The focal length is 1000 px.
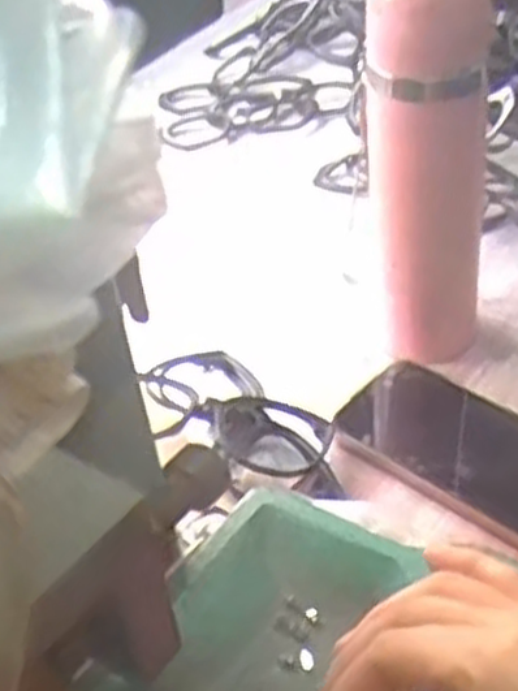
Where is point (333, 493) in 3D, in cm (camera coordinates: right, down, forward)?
(4.1, 8.1, 54.3)

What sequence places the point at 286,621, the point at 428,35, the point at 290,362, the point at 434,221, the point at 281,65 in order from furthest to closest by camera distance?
the point at 281,65
the point at 290,362
the point at 434,221
the point at 428,35
the point at 286,621

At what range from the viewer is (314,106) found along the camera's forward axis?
0.890 meters

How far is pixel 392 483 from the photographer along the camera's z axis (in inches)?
21.76

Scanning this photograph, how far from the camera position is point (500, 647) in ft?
0.980

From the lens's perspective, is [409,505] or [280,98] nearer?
[409,505]

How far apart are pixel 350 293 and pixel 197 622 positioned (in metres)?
0.273

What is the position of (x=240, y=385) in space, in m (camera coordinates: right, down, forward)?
(-0.011, 0.025, 0.624)

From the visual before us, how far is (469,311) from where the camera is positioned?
1.960 ft

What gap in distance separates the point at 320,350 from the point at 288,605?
26.4 centimetres

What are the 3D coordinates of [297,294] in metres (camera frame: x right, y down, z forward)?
(0.026, -0.034, 0.681)

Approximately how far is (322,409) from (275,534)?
0.241 m

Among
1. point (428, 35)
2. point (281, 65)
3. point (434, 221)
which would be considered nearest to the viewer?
point (428, 35)

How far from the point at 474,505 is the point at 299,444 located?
4.15 inches

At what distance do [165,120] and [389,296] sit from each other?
35.7 cm

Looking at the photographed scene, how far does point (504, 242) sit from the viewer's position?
71.7cm

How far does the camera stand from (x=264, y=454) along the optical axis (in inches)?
22.52

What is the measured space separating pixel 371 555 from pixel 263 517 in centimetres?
5.4

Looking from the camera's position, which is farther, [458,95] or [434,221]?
[434,221]

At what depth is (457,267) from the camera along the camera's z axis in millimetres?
583

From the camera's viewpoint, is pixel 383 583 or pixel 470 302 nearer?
pixel 383 583

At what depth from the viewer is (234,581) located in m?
0.439

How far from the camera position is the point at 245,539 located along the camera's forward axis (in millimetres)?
450
